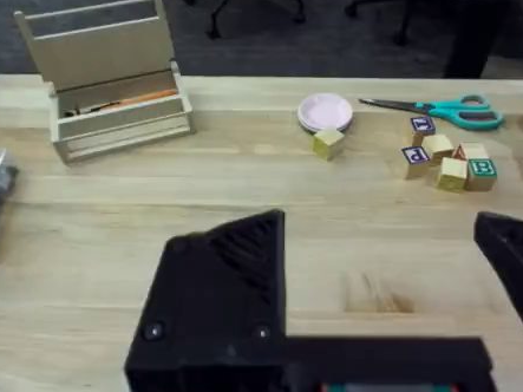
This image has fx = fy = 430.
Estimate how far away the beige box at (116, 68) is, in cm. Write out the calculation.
Actual size ≈ 17.8 cm
Edge pixels: (52, 86), (173, 53)
Size in the image = sqrt((173 - 52)^2 + (86 - 53)^2) = 125 px
Depth = focal length * actual size / size in the image = 430 * 17.8 / 125 = 61.2 cm
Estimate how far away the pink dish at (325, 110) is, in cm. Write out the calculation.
Actual size ≈ 7.9 cm
Edge pixels: (297, 114), (350, 109)
Size in the image = sqrt((350 - 297)^2 + (114 - 109)^2) = 53 px
Depth = focal length * actual size / size in the image = 430 * 7.9 / 53 = 64.1 cm
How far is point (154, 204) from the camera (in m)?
0.544
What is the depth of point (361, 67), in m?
2.327
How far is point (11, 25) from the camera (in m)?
2.623
